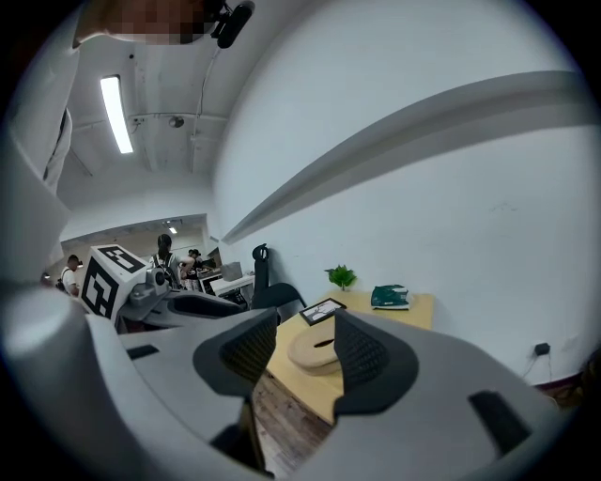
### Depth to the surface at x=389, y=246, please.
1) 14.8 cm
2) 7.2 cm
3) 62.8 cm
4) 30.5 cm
3)

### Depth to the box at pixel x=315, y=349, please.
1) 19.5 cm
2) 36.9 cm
2)

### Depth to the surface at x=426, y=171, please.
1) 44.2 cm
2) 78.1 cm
1)

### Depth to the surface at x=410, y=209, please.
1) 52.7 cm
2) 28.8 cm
1)

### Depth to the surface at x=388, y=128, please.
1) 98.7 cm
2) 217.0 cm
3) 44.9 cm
3)

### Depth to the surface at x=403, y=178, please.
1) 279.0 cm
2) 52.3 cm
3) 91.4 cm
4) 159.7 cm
2)

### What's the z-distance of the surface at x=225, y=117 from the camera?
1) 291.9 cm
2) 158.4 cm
2)

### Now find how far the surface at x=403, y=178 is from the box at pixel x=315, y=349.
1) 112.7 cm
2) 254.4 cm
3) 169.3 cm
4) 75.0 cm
4)

